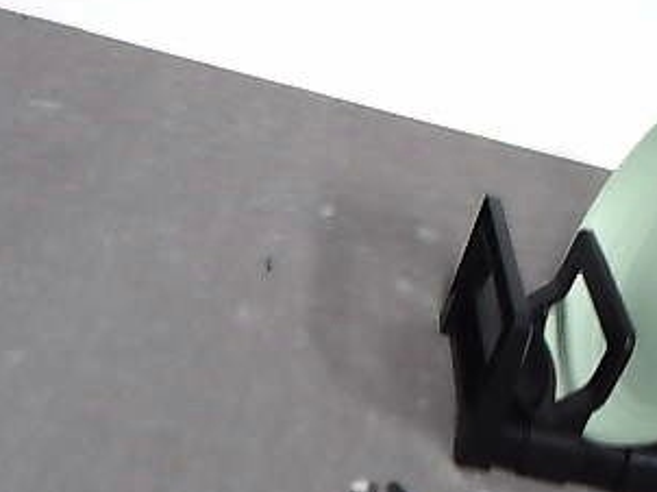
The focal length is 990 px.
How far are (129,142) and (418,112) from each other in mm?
262

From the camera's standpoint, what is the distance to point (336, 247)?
22.67 inches

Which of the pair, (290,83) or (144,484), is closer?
(144,484)

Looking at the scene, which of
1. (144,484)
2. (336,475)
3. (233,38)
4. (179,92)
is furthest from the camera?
(233,38)

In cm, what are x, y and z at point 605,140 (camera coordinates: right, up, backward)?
(22.5, 8.5, -79.8)

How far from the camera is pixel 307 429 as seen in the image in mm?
428

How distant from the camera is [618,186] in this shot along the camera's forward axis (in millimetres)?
529

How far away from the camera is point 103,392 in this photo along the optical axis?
16.42 inches

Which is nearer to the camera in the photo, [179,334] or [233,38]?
[179,334]

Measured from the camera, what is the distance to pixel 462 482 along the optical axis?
423 mm

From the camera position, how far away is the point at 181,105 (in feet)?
2.279

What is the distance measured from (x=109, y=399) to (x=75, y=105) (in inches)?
11.48

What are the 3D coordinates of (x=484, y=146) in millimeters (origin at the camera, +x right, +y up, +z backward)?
(122, 77, -775)

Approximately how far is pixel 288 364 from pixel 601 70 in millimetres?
428

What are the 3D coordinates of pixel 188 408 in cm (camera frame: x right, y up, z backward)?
(-6.0, -6.9, -42.1)

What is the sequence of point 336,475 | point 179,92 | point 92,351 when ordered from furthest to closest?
point 179,92 → point 92,351 → point 336,475

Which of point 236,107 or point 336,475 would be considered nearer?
point 336,475

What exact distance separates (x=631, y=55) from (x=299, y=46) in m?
0.256

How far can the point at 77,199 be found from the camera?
0.550 m

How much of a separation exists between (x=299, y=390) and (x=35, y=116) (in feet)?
0.924

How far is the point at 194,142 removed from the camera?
0.651 meters

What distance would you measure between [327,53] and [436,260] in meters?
0.249

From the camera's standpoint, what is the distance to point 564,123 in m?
0.793
